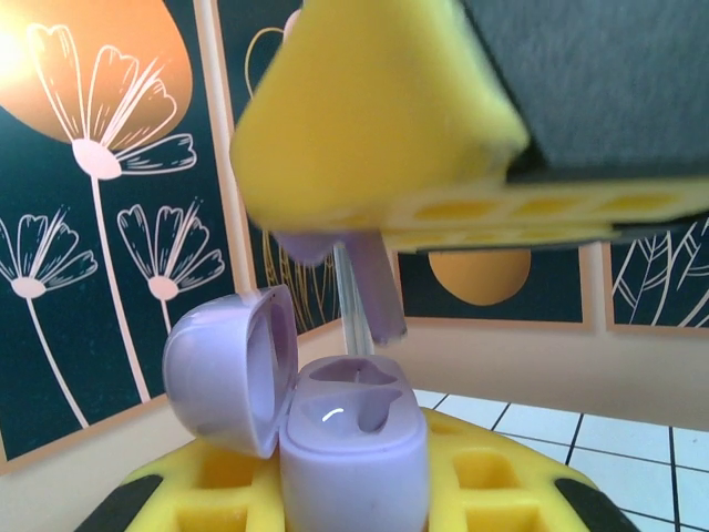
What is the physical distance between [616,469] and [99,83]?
2.413 ft

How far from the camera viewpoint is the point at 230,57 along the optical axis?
66.7 centimetres

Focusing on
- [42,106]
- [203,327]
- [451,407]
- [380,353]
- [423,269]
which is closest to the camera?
[203,327]

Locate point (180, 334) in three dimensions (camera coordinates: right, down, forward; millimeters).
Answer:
(-25, 10, 63)

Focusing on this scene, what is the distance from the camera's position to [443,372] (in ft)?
2.643

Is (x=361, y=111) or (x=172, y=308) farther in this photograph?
(x=172, y=308)

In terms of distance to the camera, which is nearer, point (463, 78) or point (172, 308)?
point (463, 78)

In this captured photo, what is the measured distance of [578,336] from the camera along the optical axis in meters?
0.667

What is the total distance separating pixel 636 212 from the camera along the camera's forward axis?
6.0 cm

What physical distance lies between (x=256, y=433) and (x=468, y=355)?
0.758m

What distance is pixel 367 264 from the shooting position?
6.9cm

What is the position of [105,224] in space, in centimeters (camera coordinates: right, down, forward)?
(-28.9, -5.2, 51.0)

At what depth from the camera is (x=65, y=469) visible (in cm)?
46.6

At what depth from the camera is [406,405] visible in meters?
0.067

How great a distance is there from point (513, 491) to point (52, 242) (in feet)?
1.750

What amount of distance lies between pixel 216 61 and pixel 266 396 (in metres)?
0.690

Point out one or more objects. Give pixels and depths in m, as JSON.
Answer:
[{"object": "open lilac charging case", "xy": [355, 443], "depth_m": 0.056}, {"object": "lilac earbud", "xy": [374, 290], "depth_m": 0.070}]

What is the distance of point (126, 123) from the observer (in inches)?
21.02
